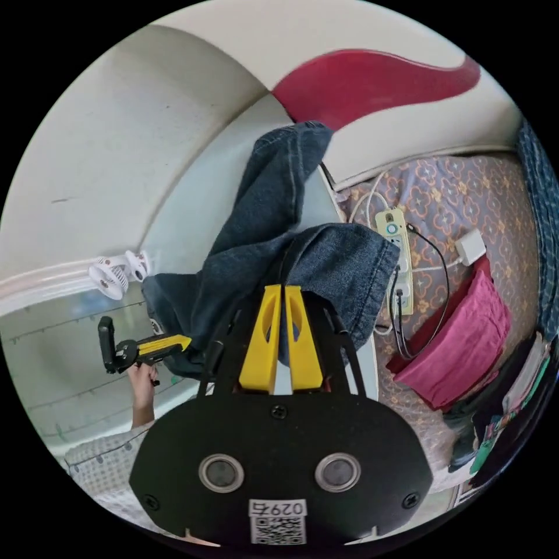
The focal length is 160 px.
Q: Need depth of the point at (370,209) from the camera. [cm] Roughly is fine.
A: I'd say 39 cm.
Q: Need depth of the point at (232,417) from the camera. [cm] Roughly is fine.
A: I'd say 4 cm.
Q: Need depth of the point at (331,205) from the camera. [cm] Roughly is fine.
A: I'd say 21 cm.
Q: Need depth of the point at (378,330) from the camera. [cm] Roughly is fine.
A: I'd say 47 cm.
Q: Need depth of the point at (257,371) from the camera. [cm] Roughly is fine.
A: I'd say 6 cm.
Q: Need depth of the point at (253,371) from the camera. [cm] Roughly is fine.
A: I'd say 6 cm.
